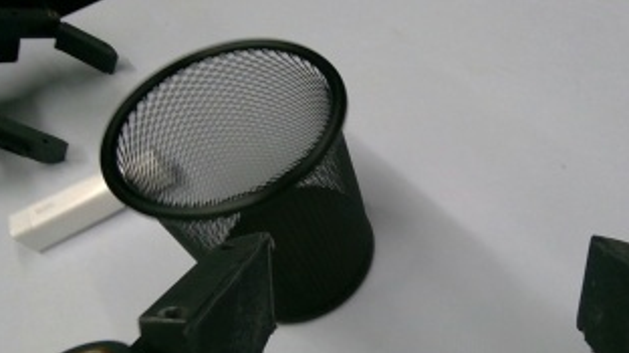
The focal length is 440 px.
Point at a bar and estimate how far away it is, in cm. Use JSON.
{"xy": [63, 212], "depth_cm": 24.7}
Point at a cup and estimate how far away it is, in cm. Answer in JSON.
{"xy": [289, 234], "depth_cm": 15.9}
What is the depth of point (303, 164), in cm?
14.2
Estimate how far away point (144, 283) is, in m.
0.239
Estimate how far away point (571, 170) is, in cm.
24.7
